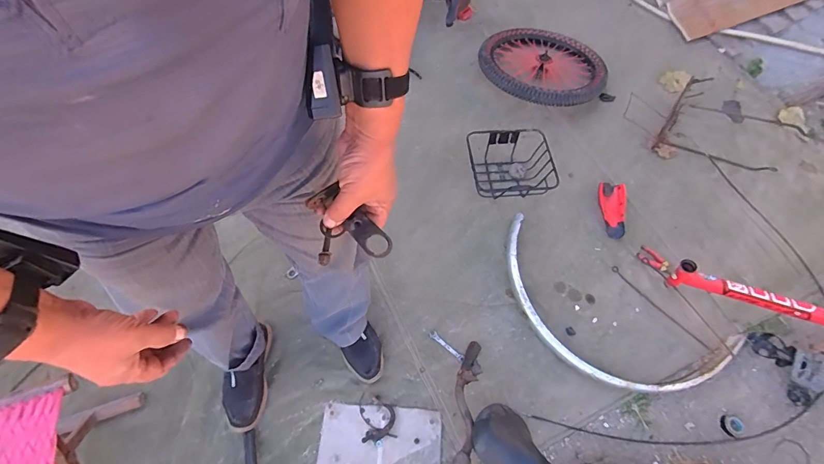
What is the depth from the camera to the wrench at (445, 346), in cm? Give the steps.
Edges: (430, 332), (462, 360)
True span parallel to the image plane ≈ 11.9 cm
Span in pixels = √((462 - 430)² + (360 - 332)²) = 43 px
Focal length ≈ 400 px
Distance from the camera = focal length × true span / span in pixels = 400 × 11.9 / 43 = 110.7 cm
